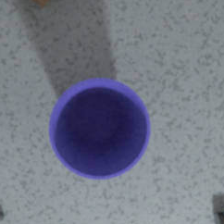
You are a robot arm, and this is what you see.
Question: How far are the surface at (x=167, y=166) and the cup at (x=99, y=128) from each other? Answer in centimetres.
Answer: I'd say 9.4 centimetres.

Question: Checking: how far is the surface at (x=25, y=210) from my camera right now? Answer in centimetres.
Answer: Somewhere near 41.9 centimetres.

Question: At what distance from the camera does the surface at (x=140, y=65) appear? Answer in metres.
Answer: Around 0.416 metres.

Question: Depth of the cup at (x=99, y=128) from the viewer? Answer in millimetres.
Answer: Approximately 414 millimetres.

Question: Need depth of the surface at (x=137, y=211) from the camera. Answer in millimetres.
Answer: Close to 431 millimetres.

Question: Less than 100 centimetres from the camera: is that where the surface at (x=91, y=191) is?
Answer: Yep

